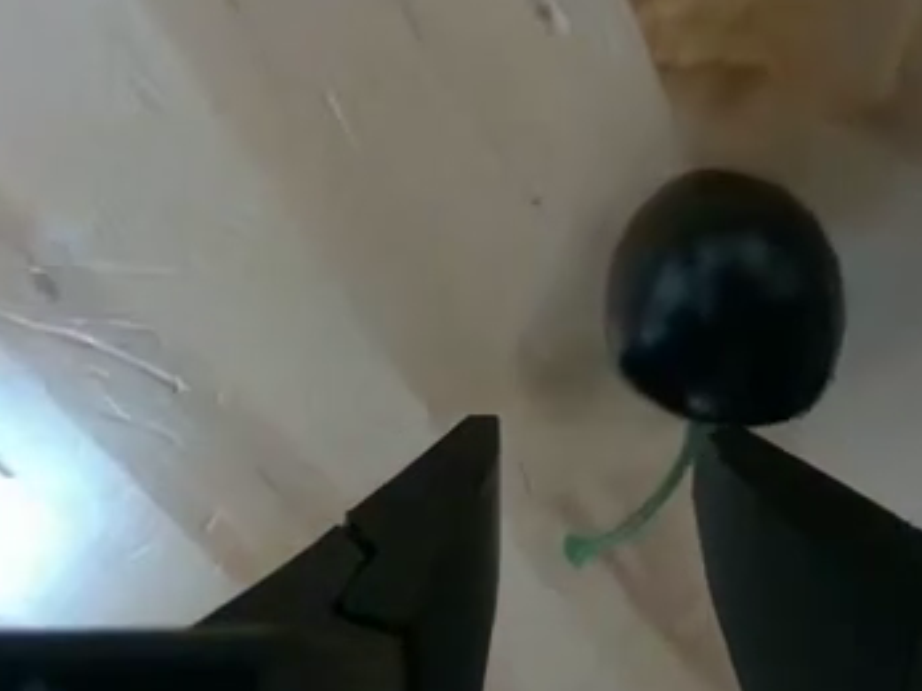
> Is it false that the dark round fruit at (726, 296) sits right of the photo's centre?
no
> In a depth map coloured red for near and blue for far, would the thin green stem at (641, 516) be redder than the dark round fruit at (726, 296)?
no
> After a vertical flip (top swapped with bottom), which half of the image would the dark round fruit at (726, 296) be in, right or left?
right
